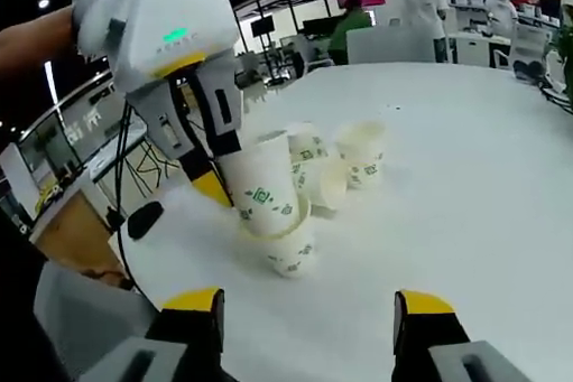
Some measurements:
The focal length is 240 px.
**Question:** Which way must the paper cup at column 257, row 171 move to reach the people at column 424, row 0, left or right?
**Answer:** right

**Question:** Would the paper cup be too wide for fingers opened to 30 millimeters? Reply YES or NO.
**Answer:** YES

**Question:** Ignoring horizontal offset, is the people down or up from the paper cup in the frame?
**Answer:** up

